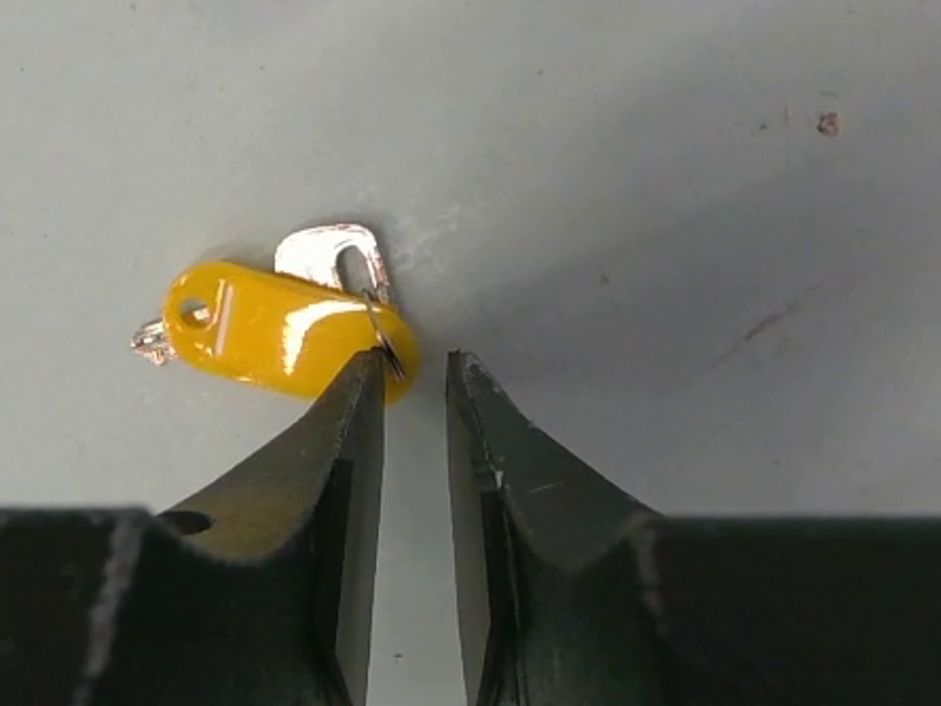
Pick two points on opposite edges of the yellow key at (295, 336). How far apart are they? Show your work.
Real size ≈ 5.0 cm
Opposite edges: (164, 303), (418, 367)
Size in pixels = √((418 − 164)² + (367 − 303)²) = 262 px
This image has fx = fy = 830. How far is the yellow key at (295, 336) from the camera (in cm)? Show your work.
Depth = focal length × real size ÷ size in pixels = 830 × 5.0 ÷ 262 = 15.8 cm
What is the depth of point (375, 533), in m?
0.117
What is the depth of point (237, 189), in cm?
16.2
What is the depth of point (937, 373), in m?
0.147
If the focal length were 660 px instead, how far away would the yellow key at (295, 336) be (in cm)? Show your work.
Depth = focal length × real size ÷ size in pixels = 660 × 5.0 ÷ 262 = 12.6 cm
